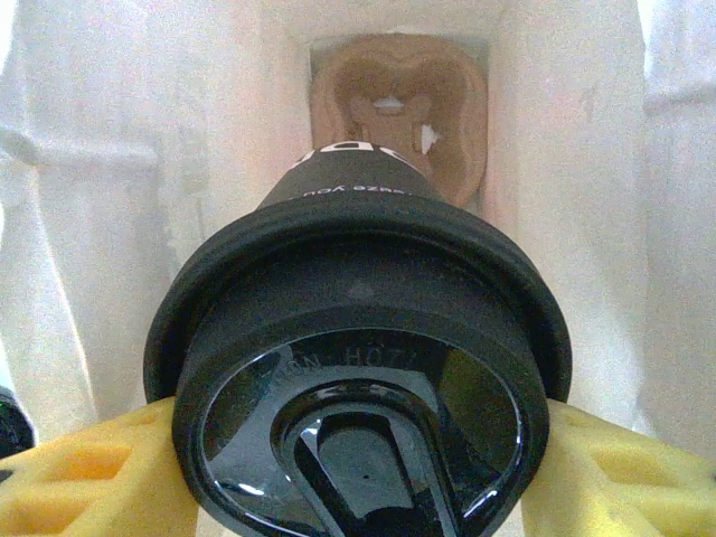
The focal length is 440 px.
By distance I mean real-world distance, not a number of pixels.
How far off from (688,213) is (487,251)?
0.057 metres

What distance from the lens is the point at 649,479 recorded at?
70 millimetres

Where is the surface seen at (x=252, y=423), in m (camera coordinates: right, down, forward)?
(-0.018, 0.027, 0.076)

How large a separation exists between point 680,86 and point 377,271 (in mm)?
83

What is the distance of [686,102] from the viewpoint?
9.5 centimetres

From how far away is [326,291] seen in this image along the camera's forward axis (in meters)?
0.067

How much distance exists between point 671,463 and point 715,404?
0.125ft

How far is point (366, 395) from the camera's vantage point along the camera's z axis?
0.239 ft

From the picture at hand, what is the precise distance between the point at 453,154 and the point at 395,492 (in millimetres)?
235

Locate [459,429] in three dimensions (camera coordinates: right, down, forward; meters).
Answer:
(0.018, 0.028, 0.077)

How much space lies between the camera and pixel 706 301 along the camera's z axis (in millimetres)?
95

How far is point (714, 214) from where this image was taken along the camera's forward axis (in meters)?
0.090

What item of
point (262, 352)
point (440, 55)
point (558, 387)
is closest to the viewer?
point (262, 352)

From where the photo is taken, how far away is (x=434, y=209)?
7.4 centimetres

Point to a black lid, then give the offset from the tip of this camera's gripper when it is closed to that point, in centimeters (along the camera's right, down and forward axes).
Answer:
(358, 414), offset (-0.1, -0.9, -1.9)

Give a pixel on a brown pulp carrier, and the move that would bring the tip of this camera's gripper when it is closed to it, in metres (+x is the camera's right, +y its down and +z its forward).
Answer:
[398, 112], offset (0.027, -0.135, 0.191)

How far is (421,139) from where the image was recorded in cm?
28.8

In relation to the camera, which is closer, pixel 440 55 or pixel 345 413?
pixel 345 413
